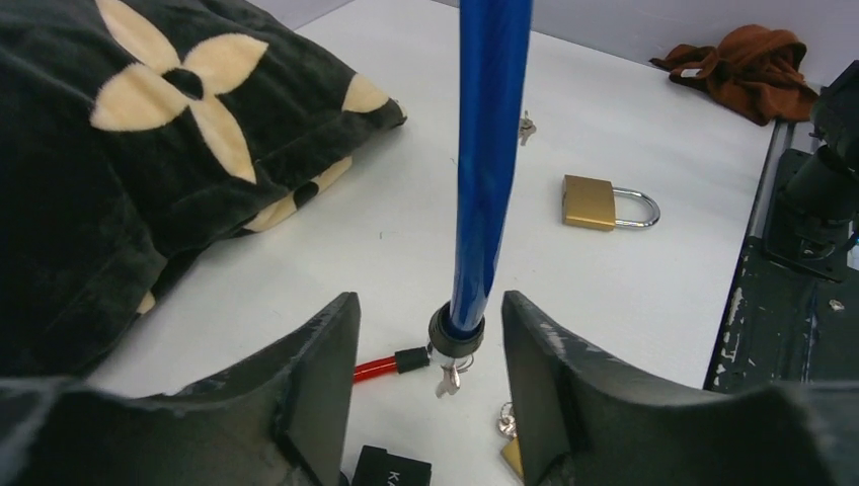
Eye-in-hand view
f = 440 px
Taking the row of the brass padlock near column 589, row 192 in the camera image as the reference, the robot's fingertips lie below it.
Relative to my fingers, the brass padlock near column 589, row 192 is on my right.
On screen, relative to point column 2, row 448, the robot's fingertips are higher.
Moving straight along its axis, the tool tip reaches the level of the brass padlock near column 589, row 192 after 25.3 cm.
